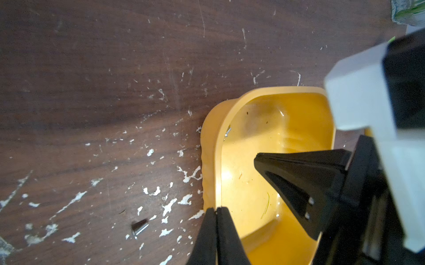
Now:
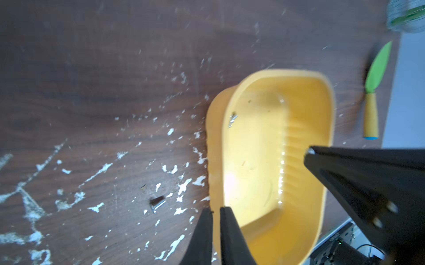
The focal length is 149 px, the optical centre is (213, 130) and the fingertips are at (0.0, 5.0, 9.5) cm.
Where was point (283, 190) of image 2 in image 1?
[281, 202]
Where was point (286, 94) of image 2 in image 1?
[286, 106]
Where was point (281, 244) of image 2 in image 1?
[278, 258]
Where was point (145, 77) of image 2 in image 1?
[117, 98]
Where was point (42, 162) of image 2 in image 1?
[6, 197]
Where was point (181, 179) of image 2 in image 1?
[165, 200]
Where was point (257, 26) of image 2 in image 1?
[244, 31]
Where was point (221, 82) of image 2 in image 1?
[206, 94]
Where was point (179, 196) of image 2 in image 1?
[164, 217]
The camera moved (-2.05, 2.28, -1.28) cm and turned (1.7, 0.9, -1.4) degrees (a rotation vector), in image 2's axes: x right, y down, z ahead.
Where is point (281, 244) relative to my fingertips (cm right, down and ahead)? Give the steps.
Match in image 1: (278, 258)
Lens distortion: small
Without the rotation = (278, 258) rotated by (-1.7, -0.9, 1.4) degrees = (274, 267)
Disparity in y = 267 - 244 = 23 px
Pixels from centre = 267 - 130 = 137 px
Depth = (focal length · move down - pixels from centre · move ahead) / disparity = (149 · 2.28 - 137 · (-1.28)) / 23 = (339.72 - (-175.36)) / 23 = 515.08 / 23 = 22.4 cm
Right of the camera ≈ 10.1 cm
Down from the camera ≈ 16.1 cm
Offset = (right, down, depth) - fingertips = (10.1, 16.1, 22.4) - (0.0, 5.0, 9.5) = (10.1, 11.1, 12.9) cm
Is that point where the fingertips would close? no
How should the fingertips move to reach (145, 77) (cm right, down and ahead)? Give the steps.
Match in image 1: (117, 98)
Lens distortion: small
Without the rotation = (117, 98) rotated by (-1.7, -0.9, 1.4) degrees = (115, 100)
Disparity in x = 115 - 145 = -30 px
Pixels from centre = 115 - 213 = -98 px
Depth = (focal length · move right - pixels from centre · move ahead) / disparity = (149 · (-2.05) - (-98) · (-1.28)) / (-30) = (-305.45 - 125.44) / (-30) = -430.89 / (-30) = 14.4 cm
Right of the camera ≈ -6.6 cm
Down from the camera ≈ -4.8 cm
Offset = (right, down, depth) - fingertips = (-6.6, -4.8, 14.4) - (0.0, 5.0, 9.5) = (-6.6, -9.8, 4.9) cm
Is that point where the fingertips would close? no
